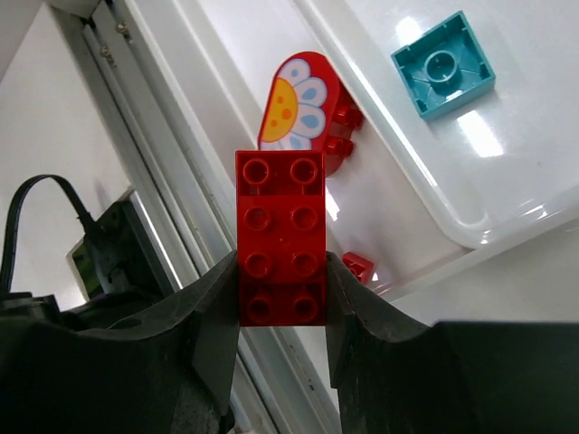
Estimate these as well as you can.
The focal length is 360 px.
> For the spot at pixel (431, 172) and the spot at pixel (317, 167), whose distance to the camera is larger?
the spot at pixel (431, 172)
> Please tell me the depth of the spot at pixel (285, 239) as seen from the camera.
about 12.6 cm
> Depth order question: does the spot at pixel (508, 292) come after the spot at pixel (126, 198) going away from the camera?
no
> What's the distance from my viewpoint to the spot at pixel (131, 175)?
about 28.5 cm
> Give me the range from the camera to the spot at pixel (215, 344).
about 9.5 cm
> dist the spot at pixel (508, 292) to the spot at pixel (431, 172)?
about 6.8 cm
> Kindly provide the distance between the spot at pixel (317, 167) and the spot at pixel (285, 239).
about 2.8 cm
